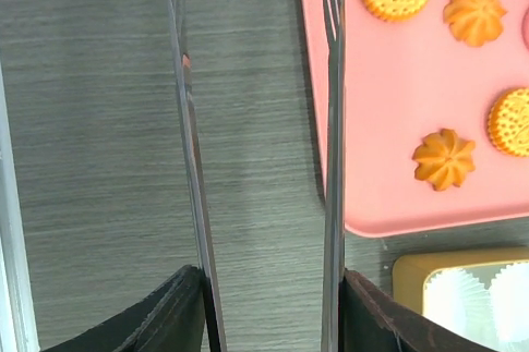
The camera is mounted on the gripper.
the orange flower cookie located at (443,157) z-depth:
28.8 centimeters
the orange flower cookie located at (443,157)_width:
3.6 centimeters
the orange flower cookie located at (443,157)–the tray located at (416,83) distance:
5.5 centimeters
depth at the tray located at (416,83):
29.4 centimeters
